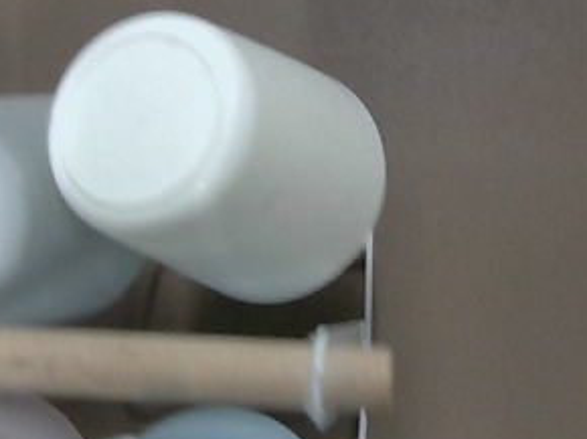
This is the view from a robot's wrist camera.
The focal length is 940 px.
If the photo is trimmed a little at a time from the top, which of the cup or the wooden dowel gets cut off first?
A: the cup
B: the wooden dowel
A
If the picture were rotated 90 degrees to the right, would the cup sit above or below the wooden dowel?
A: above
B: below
B
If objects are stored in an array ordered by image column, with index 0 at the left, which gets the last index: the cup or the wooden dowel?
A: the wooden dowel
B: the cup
B
